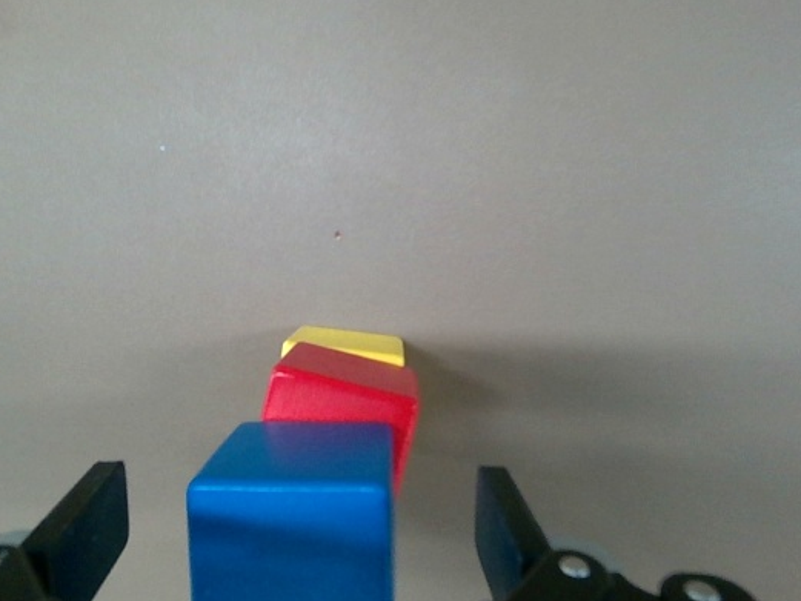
Operator: Please say distance from gripper finger tip until the yellow block at pixel (342, 345).
Robot: 9.3cm.
Operator: Is 1.2cm more than the distance from the fingertips to the blue block at pixel (294, 526)? True or false?
Robot: False.
Operator: What left-right and up-down translation of the end effector aligns it with the red block at pixel (342, 408), leaving depth alone?
Robot: 0.9cm right, 1.0cm up.
Operator: How far forward must the end effector still travel before its fingertips draw even with the red block at pixel (342, 408)?
Robot: 2.8cm.
